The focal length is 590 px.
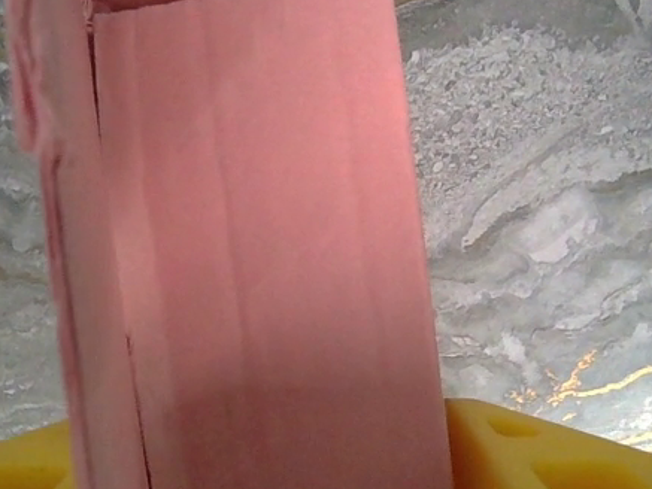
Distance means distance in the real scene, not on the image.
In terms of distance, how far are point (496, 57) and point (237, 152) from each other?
0.406 ft

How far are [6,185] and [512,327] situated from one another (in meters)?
0.162

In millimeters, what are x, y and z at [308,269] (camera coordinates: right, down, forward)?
(-2, 3, 73)

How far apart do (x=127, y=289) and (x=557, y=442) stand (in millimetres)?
57

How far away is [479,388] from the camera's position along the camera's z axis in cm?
17.7

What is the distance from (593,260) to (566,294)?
0.49 inches

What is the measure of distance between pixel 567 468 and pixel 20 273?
0.552ft

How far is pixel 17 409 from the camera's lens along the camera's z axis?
0.605 ft

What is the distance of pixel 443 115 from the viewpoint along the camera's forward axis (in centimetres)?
17.2

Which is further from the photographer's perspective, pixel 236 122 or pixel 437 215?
pixel 437 215

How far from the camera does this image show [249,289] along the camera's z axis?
7.2 centimetres

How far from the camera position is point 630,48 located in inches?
6.64

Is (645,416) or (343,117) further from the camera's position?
(645,416)

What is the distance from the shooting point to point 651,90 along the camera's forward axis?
16.9 cm

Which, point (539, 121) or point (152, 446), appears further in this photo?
point (539, 121)

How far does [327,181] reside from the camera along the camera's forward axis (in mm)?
73

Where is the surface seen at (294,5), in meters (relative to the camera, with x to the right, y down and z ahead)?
(-0.004, -0.030, 0.073)

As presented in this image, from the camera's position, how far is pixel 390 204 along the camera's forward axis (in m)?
0.074

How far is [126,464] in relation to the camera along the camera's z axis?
0.065 metres

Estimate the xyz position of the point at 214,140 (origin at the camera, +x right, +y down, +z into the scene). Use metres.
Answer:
(-0.014, -0.013, 0.072)

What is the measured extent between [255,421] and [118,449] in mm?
17
